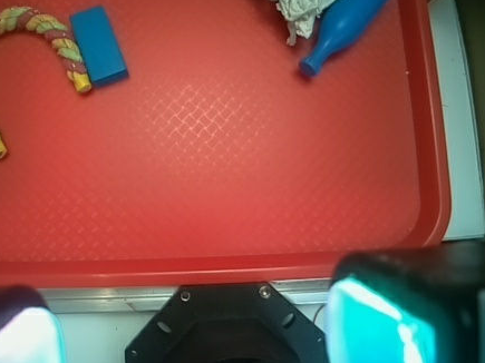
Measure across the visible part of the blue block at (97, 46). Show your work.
Real size ~ 3.1 cm
Opposite edges: (81, 53), (116, 39)
Size in pixels = sqrt((116 - 81)**2 + (53 - 39)**2) = 38 px
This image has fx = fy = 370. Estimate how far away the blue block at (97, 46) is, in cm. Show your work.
Depth = focal length * real size / size in pixels = 370 * 3.1 / 38 = 30.2 cm
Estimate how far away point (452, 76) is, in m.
0.322
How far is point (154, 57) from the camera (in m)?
0.314
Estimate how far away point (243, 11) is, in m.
0.320
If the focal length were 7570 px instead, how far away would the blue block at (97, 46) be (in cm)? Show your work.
Depth = focal length * real size / size in pixels = 7570 * 3.1 / 38 = 617.6 cm
